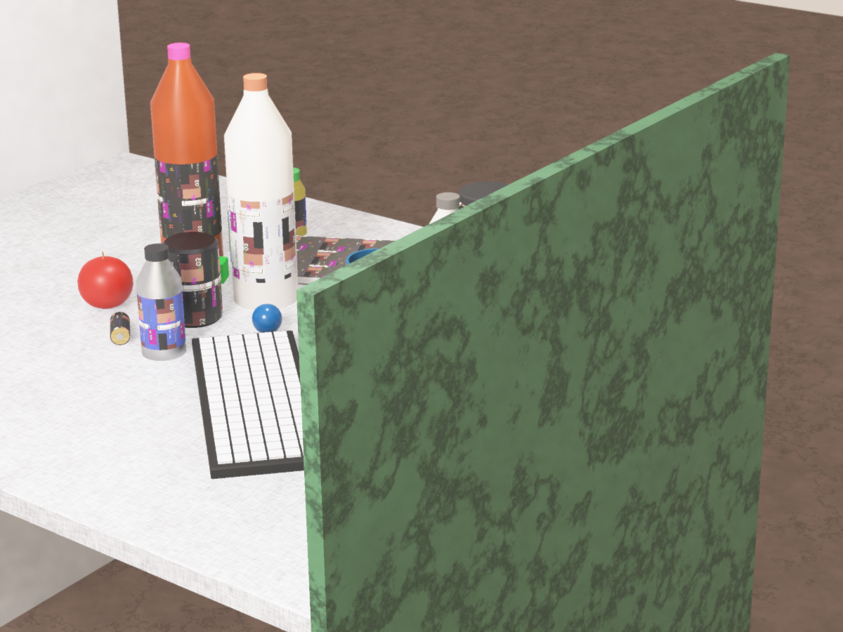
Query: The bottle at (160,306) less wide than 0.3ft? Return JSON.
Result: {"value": true}
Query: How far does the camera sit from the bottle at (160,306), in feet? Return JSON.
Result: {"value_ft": 7.5}
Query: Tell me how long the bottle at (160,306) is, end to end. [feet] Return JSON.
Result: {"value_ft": 0.5}
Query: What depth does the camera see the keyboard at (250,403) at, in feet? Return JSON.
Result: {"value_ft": 7.1}
